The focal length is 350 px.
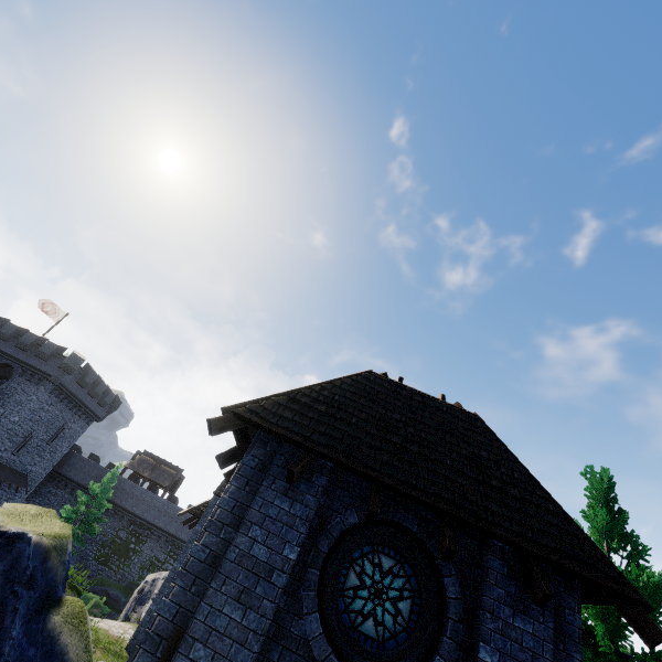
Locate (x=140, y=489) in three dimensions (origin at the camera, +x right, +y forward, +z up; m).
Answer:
(-22.43, 41.55, -18.99)

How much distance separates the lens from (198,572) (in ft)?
17.4

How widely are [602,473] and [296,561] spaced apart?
886 centimetres

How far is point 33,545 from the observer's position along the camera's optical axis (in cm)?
512

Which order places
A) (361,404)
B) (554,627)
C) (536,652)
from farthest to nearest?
1. (361,404)
2. (554,627)
3. (536,652)

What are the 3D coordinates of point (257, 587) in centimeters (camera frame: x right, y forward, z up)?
(-106, 512, -375)

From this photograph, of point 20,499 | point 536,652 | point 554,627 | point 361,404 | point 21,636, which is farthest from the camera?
point 20,499

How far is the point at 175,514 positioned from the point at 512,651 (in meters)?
44.1

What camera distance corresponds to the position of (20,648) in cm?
453

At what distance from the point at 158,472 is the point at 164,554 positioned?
360 inches

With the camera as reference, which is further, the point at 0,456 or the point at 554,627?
the point at 0,456

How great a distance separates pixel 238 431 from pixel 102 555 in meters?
44.2

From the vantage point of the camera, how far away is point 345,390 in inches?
325

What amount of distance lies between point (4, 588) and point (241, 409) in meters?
3.87

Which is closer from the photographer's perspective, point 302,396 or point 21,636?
point 21,636

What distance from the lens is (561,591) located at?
5.66 m

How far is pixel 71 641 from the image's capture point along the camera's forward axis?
5.03 metres

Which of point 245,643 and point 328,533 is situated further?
point 328,533

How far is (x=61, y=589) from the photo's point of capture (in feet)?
17.9

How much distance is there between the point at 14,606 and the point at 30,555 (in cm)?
57

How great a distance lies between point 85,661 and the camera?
508 cm

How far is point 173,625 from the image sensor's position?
4933mm

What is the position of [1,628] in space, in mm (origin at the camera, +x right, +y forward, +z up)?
(-4281, 4585, -3901)
